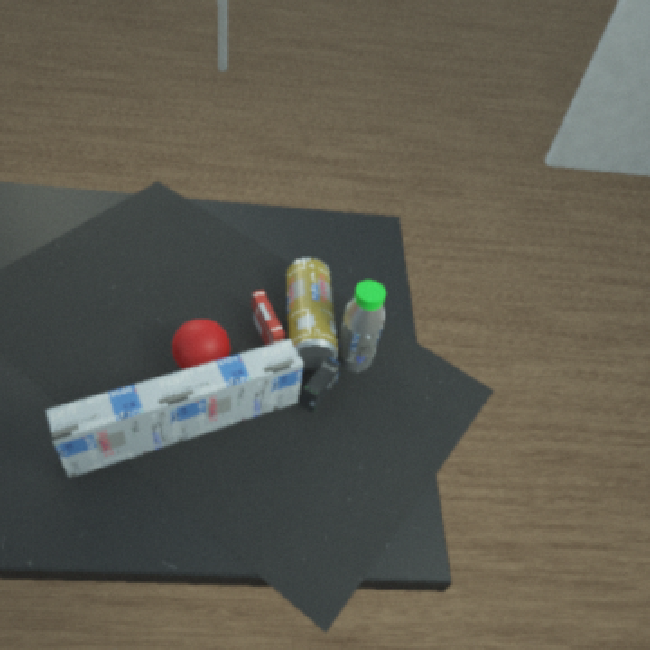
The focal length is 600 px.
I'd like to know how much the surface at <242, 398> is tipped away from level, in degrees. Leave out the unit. 90
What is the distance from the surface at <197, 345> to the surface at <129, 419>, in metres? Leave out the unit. 0.110
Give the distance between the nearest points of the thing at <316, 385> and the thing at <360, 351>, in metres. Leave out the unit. 0.022
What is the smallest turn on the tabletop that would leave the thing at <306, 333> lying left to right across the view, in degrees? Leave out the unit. 86
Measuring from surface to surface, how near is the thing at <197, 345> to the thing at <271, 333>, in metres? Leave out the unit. 0.046
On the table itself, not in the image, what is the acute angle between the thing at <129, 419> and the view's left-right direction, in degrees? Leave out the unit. 25
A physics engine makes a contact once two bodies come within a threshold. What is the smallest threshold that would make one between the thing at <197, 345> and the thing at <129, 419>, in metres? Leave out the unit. 0.021
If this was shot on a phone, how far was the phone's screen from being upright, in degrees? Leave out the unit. 49
